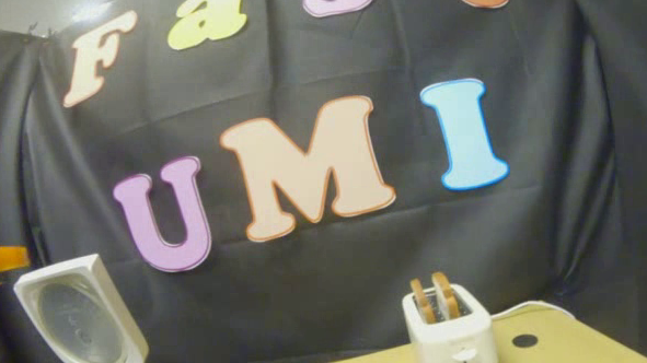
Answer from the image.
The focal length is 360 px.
1. Depth-wise, the toaster located at (451, 347) or pixel (395, 39): which comes first?
The toaster located at (451, 347).
2. Using depth, how far is pixel (523, 272) from the toaster located at (451, 347)? Round it.
18 inches.
3. Report the depth value at pixel (523, 272). Round it.
30 inches.
4. From the camera's point of view, is pixel (150, 141) more than 20 inches away?
Yep.
5. how far pixel (267, 130) from pixel (376, 180)
Round it.
12 inches.
6. Please verify whether the lens is less than 20 inches from pixel (376, 180).
Nope.
7. So how far away from us is pixel (371, 37) in this picture? Round it.
34 inches.
